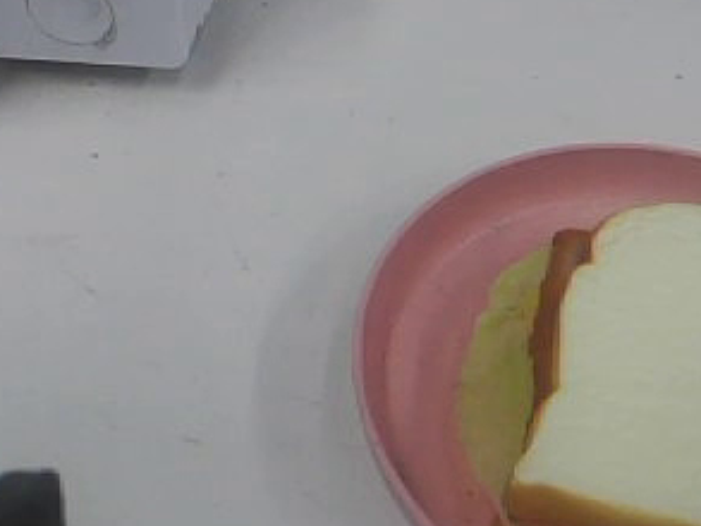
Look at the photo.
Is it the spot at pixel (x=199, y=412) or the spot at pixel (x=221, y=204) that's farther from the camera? spot at pixel (x=221, y=204)
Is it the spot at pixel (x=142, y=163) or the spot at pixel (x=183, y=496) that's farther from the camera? spot at pixel (x=142, y=163)
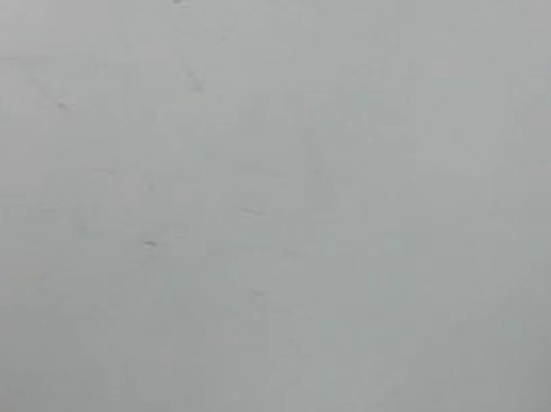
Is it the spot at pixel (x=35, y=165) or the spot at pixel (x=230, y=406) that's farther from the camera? spot at pixel (x=35, y=165)
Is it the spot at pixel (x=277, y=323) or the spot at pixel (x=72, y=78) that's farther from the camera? spot at pixel (x=72, y=78)
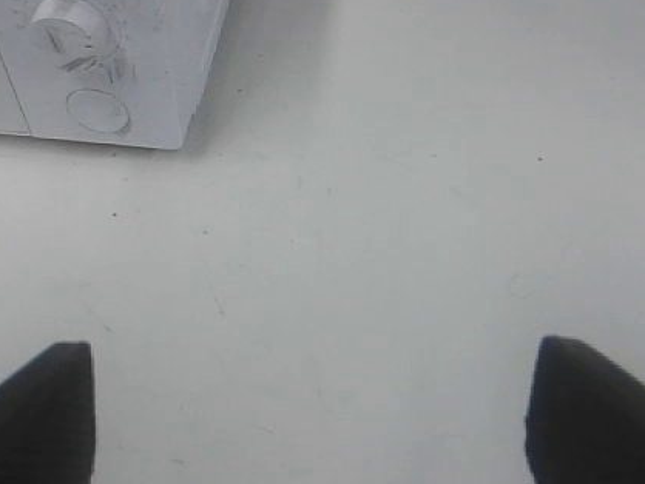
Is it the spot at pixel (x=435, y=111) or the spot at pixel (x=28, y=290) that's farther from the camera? spot at pixel (x=435, y=111)
